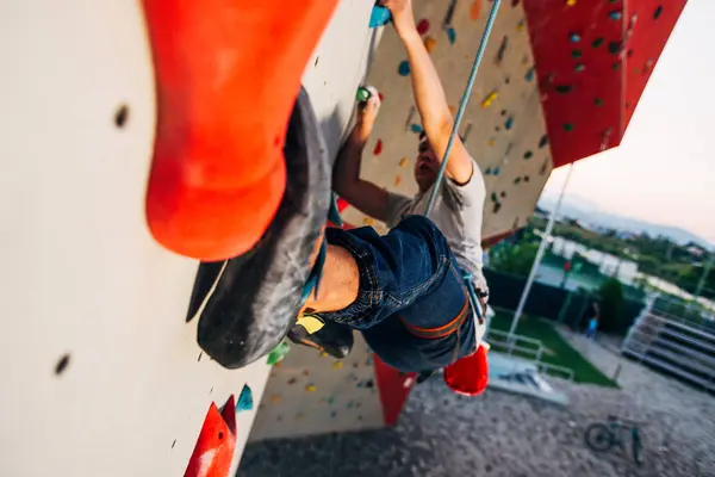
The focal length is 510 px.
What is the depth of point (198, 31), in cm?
36.9
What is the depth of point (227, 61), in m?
0.37
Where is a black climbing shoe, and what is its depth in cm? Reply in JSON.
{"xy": [274, 256], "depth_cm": 46.0}
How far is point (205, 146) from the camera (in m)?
0.39
